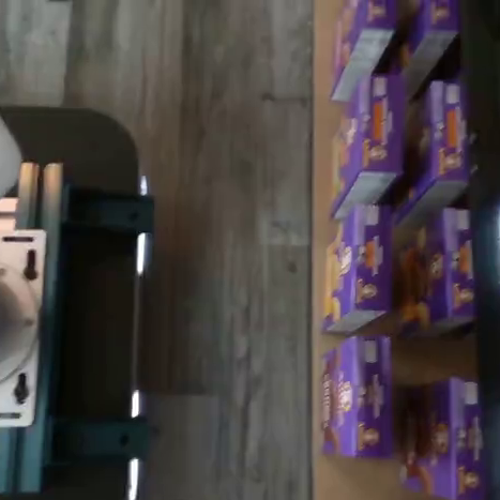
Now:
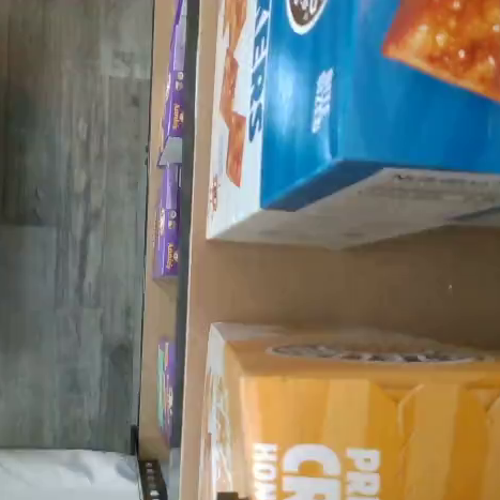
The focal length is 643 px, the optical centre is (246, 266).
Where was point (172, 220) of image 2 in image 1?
[361, 398]
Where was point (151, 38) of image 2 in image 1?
[305, 207]
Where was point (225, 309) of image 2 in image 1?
out of view
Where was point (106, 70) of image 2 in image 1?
[264, 240]
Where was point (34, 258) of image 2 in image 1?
[198, 428]
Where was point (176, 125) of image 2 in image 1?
[359, 301]
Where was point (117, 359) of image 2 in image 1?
out of view
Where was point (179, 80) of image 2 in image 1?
[360, 257]
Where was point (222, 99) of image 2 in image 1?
out of view
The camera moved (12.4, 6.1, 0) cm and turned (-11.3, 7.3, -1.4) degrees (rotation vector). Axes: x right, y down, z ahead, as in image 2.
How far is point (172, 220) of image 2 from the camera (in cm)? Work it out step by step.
In image 1: (361, 398)
Lens distortion: small
With the camera's turn undone = (361, 398) rotated by (11.3, -7.3, 1.4) degrees = (275, 270)
Parallax in x = 275 - 172 = 103 px
Pixels from centre = 275 - 246 = 29 px
Depth = (focal length * move right - pixels from centre * move ahead) / parallax = (643 * 12.4 - 29 * 0) / 103 = (7973.2 - 0) / 103 = 7973.2 / 103 = 77.4 cm
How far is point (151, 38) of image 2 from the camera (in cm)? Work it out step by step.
In image 1: (305, 207)
Lens distortion: small
With the camera's turn undone = (305, 207) rotated by (11.3, -7.3, 1.4) degrees = (226, 76)
Parallax in x = 226 - 151 = 75 px
Pixels from centre = 226 - 246 = -20 px
Depth = (focal length * move right - pixels from centre * move ahead) / parallax = (643 * 12.4 - (-20) * 0) / 75 = (7973.2 - 0) / 75 = 7973.2 / 75 = 106.3 cm
